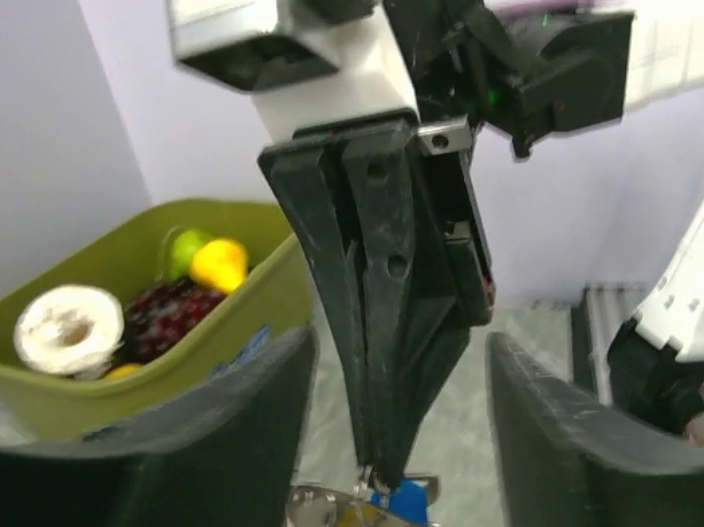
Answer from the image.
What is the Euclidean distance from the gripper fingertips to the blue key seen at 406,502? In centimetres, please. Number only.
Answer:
7.7
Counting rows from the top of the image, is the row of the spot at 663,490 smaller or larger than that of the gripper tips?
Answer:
larger
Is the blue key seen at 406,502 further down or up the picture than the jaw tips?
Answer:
down
